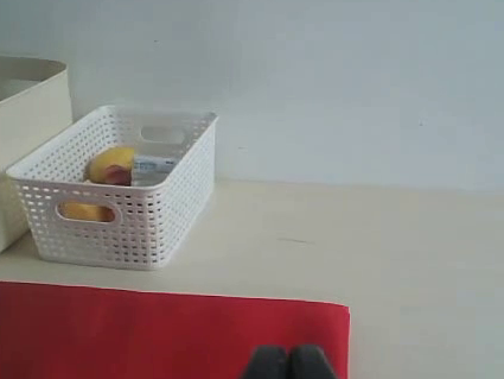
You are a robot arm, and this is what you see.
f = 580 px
<question>width of the white basket near (155, 216)? No need to be exact.</question>
<answer>~21 centimeters</answer>
